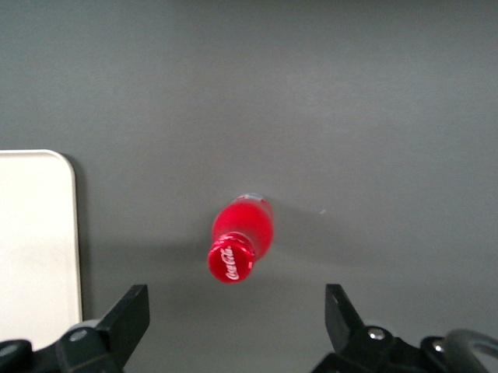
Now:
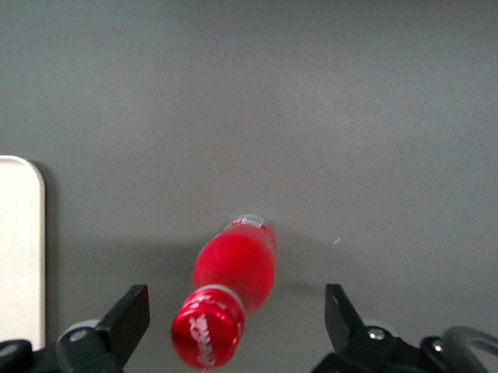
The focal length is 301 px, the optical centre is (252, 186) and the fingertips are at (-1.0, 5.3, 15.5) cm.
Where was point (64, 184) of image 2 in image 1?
[91, 174]
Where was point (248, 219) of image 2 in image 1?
[249, 195]
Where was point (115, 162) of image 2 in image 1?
[134, 152]
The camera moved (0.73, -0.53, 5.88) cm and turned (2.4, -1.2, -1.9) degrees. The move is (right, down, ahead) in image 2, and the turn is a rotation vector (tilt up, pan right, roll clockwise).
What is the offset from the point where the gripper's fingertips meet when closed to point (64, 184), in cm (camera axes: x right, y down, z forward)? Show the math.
In image 1: (91, 174)
Lens distortion: small
Corrected for the turn = (91, 174) rotated by (-2.4, 1.2, 1.9) degrees = (99, 182)
Parallax in x = 99 - 64 = 35 px
Pixels from centre = 99 - 252 = -153 px
Depth = (focal length · move right - pixels from centre · move ahead) / parallax = (301 · 0.73 - (-153) · 5.88) / 35 = (219.73 - (-899.64)) / 35 = 1119.37 / 35 = 32.0 cm
Right of the camera ≈ -20.2 cm
Down from the camera ≈ -0.2 cm
Offset = (right, down, depth) - fingertips = (-20.2, -0.2, 32.0) - (-1.0, 5.3, 15.5) = (-19.2, -5.5, 16.5) cm
Would closing now pinch that exact spot? no
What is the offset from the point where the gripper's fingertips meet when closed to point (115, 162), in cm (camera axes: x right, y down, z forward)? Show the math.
In image 1: (134, 152)
Lens distortion: small
Corrected for the turn = (134, 152) rotated by (-2.4, 1.2, 1.9) degrees = (143, 161)
Parallax in x = 143 - 115 = 28 px
Pixels from centre = 143 - 252 = -109 px
Depth = (focal length · move right - pixels from centre · move ahead) / parallax = (301 · 0.73 - (-109) · 5.88) / 28 = (219.73 - (-640.92)) / 28 = 860.65 / 28 = 30.7 cm
Right of the camera ≈ -14.1 cm
Down from the camera ≈ -2.6 cm
Offset = (right, down, depth) - fingertips = (-14.1, -2.6, 30.7) - (-1.0, 5.3, 15.5) = (-13.1, -7.9, 15.2) cm
Would closing now pinch that exact spot? no
